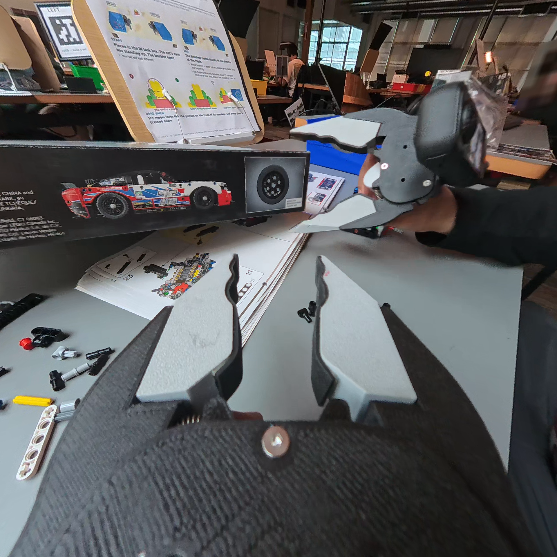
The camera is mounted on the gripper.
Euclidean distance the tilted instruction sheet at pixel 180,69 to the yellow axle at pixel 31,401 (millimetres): 556
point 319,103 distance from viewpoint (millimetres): 2948
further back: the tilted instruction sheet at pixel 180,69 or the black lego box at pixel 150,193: tilted instruction sheet
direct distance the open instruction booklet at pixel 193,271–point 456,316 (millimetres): 292
